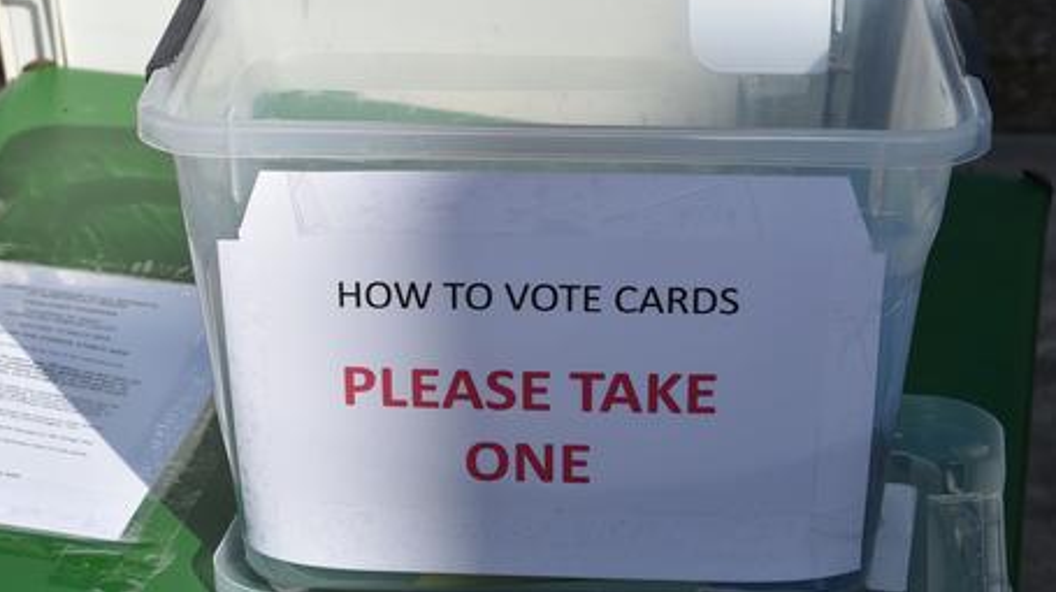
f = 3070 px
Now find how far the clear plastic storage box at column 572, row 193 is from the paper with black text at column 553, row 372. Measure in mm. 89 mm
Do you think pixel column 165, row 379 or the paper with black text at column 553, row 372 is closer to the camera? the paper with black text at column 553, row 372
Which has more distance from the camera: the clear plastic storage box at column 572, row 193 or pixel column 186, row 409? pixel column 186, row 409
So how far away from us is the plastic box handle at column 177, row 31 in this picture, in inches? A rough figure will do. 59 in
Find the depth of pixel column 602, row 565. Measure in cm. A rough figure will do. 146 cm
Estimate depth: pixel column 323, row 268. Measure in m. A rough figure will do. 1.37 m
